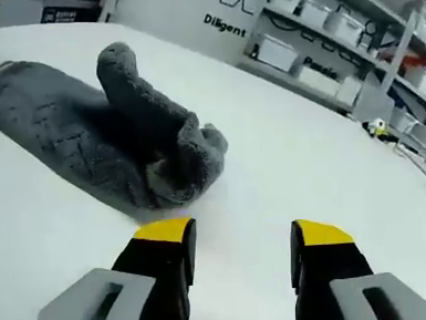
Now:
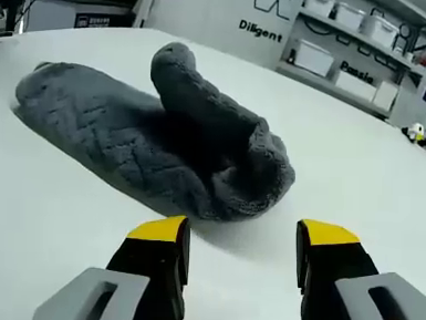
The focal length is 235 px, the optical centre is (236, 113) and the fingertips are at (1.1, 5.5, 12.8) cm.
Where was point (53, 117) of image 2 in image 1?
[12, 114]
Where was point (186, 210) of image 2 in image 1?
[124, 200]
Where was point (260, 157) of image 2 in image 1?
[186, 149]
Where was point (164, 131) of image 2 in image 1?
[107, 126]
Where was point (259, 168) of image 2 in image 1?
[186, 160]
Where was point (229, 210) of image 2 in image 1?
[160, 199]
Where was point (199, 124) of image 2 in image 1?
[134, 119]
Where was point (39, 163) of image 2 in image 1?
[0, 157]
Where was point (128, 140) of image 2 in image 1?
[75, 134]
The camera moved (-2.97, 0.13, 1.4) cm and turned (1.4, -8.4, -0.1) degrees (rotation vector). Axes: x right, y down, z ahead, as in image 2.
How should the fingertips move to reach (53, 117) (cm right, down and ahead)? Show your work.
Same point in image 1: (12, 114)
Lens distortion: too large to triangulate
Depth by eye ~ 18.7 cm
Right of the camera ~ -18.9 cm
Down from the camera ~ 0.4 cm
From the fingertips = (right, down, depth) - fingertips = (-18.9, 0.4, 18.7) - (1.1, 5.5, 12.8) = (-20.0, -5.1, 5.9) cm
If I closed now, would that point be between the fingertips? no
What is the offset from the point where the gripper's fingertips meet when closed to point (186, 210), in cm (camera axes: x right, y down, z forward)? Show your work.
Same point in image 1: (124, 200)
Lens distortion: too large to triangulate
Depth by eye ~ 17.0 cm
Right of the camera ~ -4.0 cm
Down from the camera ~ 7.6 cm
From the fingertips = (right, down, depth) - fingertips = (-4.0, 7.6, 17.0) - (1.1, 5.5, 12.8) = (-5.1, 2.1, 4.2) cm
If I closed now, would that point be between the fingertips? no
